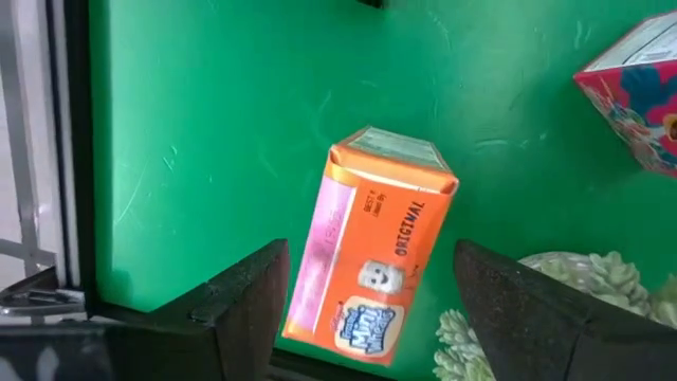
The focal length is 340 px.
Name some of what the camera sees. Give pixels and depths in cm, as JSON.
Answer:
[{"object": "orange cereal box", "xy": [377, 259], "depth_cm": 11.0}]

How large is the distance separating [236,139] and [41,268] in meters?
0.211

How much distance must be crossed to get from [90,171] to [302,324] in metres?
0.238

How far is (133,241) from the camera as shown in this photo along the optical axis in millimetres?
277

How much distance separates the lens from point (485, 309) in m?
0.087

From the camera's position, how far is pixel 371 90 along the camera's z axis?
8.51 inches

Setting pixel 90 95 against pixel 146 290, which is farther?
pixel 146 290

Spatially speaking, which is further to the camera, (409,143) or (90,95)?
(90,95)

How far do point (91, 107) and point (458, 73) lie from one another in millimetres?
260

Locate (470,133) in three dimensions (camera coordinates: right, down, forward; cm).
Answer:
(8.0, -3.7, 21.3)

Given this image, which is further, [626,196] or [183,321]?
[626,196]

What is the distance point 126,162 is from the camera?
259 millimetres

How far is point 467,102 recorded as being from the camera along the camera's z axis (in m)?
0.209

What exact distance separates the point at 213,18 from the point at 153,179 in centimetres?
12.5

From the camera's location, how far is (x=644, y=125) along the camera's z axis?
0.166 meters

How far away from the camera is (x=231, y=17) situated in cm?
21.8

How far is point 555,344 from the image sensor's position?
0.206ft

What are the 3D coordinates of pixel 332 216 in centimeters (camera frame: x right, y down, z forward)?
(-0.3, 0.7, 11.1)
